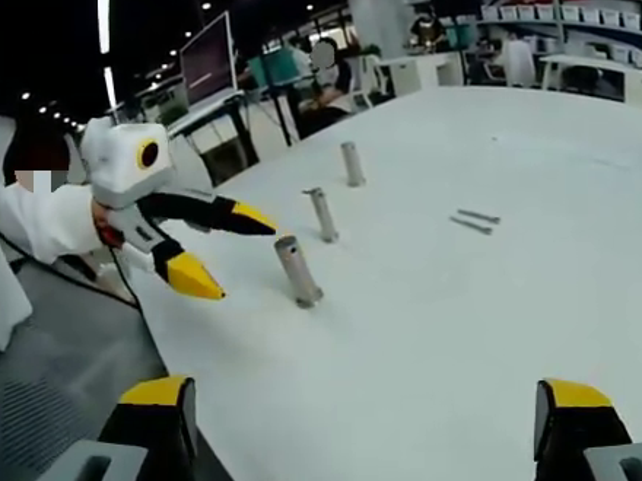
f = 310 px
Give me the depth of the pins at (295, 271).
0.253 m
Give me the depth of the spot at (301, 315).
0.266 m
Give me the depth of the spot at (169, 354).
0.270 m
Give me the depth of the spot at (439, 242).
0.289 m
